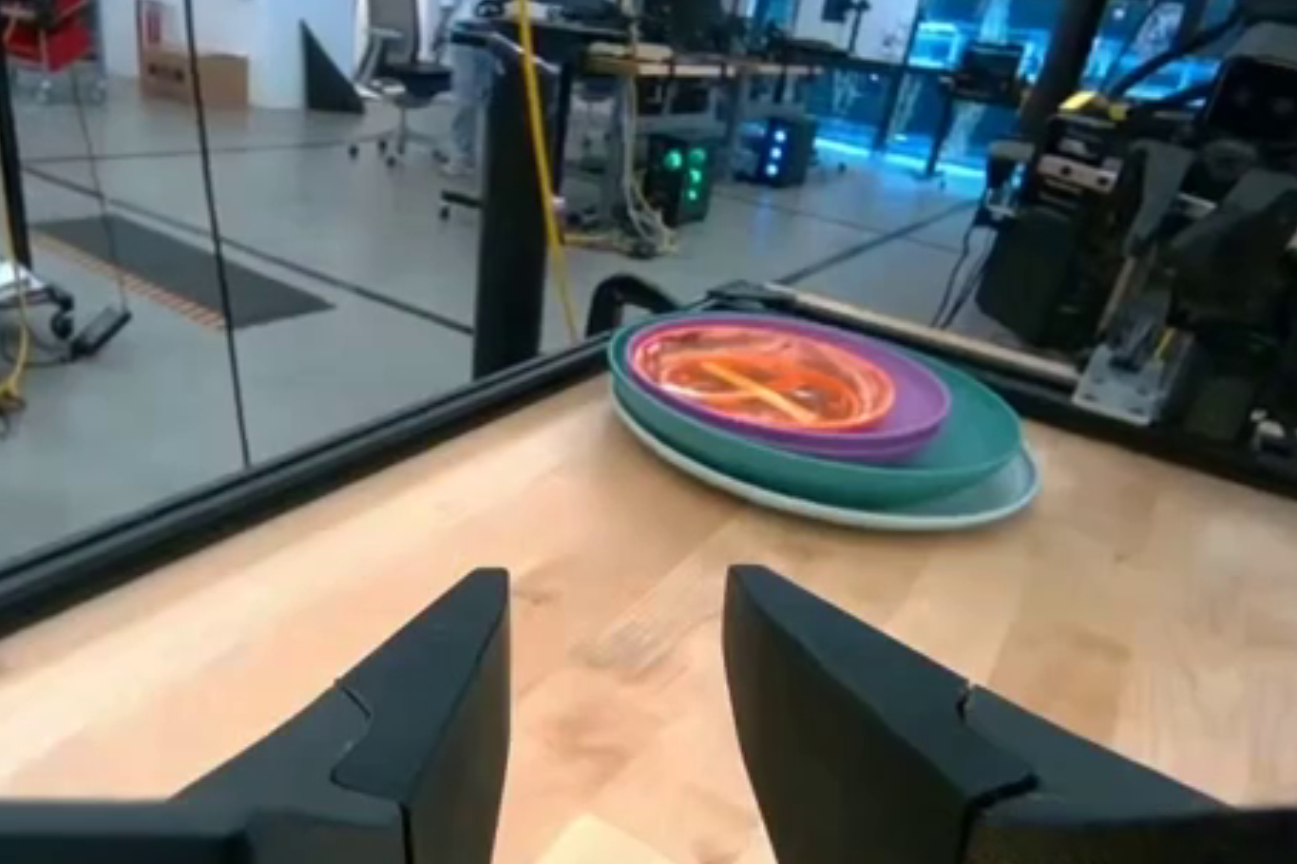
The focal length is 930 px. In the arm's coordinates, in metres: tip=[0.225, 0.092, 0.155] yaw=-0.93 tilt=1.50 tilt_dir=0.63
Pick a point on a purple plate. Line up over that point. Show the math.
Purple plate: at (902, 434)
Spot straight below the gripper: below the picture
Gap right in the picture ≈ 0.208 m
Gap up in the picture ≈ 0.373 m
Picture right, in the arm's axes = (cos(yaw), sin(yaw)) = (cos(-0.93), sin(-0.93)) = (0.598, -0.802)
Picture up, in the arm's axes = (-sin(yaw), cos(yaw)) = (0.802, 0.598)
Move = gap right × picture right + gap up × picture up = 0.208 × (0.598, -0.802) + 0.373 × (0.802, 0.598) = (0.424, 0.056) m
New position = tip + move = (0.225, 0.092) + (0.424, 0.056) = (0.649, 0.148) m
Length of the move = √(0.424² + 0.056²) = 0.428 m
Lined up to begin with (within 0.02 m)? 0.428 ≥ 0.02, so no
